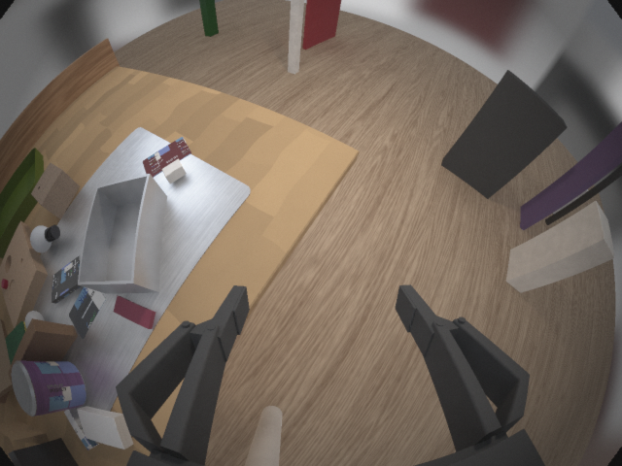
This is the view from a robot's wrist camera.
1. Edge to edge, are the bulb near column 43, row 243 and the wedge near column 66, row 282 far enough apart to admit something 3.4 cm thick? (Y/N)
Y.
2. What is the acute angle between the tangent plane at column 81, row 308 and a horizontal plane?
0°.
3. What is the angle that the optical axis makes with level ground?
67°.
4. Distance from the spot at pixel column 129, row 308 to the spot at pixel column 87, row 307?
9.8 cm.
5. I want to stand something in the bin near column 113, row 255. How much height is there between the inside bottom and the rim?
5.6 cm.
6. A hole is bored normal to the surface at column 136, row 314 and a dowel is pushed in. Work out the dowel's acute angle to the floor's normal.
0°.
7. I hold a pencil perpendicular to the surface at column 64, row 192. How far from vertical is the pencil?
90°.
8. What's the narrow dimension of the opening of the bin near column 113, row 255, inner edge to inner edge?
9.5 cm.
